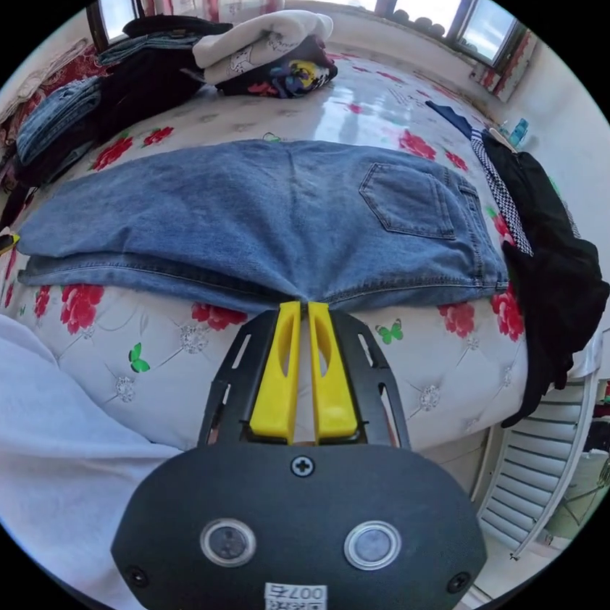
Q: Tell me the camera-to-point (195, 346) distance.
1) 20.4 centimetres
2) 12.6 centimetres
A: 1
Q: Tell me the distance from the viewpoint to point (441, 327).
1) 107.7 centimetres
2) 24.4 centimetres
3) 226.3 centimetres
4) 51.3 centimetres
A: 2
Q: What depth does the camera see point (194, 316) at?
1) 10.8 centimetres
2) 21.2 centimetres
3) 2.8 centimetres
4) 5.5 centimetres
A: 2
